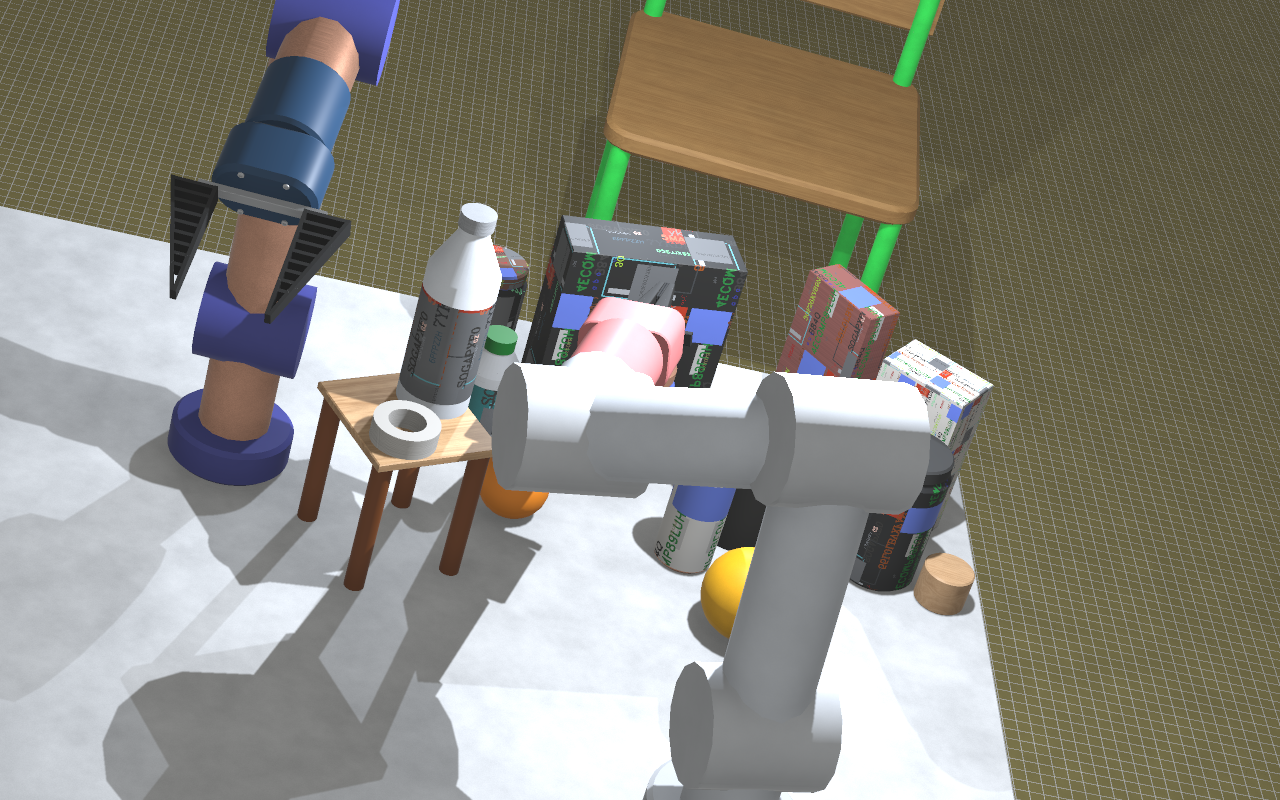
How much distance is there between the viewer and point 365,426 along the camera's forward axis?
214.4 centimetres

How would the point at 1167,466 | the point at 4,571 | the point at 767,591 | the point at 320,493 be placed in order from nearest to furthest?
the point at 767,591, the point at 4,571, the point at 320,493, the point at 1167,466

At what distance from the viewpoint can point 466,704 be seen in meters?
2.102

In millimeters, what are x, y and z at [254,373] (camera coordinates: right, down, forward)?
(-326, -22, 2218)

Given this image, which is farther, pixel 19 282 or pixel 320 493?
pixel 19 282

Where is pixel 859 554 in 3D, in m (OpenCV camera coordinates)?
(0.197, 0.139, 2.354)

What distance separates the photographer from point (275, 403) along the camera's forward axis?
7.796 ft

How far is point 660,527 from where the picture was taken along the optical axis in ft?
7.615

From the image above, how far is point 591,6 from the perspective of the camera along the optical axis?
4.897 metres

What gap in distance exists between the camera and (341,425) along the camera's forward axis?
2374 mm

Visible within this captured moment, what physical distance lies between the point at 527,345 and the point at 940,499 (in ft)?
1.351

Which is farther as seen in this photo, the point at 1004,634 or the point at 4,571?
the point at 1004,634

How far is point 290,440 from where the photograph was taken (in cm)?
228.0

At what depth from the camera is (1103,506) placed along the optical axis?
3.913m

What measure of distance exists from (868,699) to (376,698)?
1.428 ft

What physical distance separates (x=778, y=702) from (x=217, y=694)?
1.453ft

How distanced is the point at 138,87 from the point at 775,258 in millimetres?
1065

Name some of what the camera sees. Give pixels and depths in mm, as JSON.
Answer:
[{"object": "cylinder", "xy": [944, 583], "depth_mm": 2349}]
